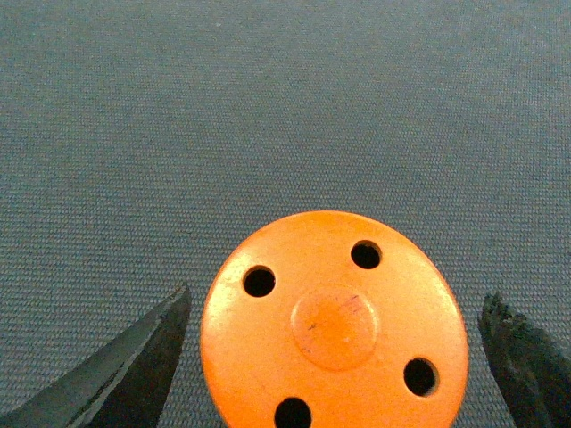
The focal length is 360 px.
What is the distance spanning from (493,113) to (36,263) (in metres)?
0.23

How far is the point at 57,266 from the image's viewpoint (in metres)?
0.15

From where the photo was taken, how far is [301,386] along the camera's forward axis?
0.226 feet

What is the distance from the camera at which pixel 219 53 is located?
220 millimetres

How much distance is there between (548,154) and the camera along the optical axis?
181 millimetres

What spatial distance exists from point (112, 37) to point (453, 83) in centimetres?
21.0

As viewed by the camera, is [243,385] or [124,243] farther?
[124,243]

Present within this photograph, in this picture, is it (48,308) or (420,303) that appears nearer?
(420,303)

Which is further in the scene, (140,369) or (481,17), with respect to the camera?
(481,17)

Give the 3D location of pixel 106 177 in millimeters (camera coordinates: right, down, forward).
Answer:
(-87, -21, 168)

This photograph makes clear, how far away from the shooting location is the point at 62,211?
0.521 feet

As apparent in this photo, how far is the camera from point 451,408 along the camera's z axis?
71 mm

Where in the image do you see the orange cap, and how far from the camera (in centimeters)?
(334, 325), 7.2 centimeters

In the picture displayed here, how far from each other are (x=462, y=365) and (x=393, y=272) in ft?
0.08

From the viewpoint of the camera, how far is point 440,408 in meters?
0.07

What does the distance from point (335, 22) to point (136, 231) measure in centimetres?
17.4

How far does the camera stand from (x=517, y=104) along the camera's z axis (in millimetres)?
198

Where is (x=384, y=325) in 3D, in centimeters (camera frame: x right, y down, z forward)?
(1.9, 2.1, 7.2)
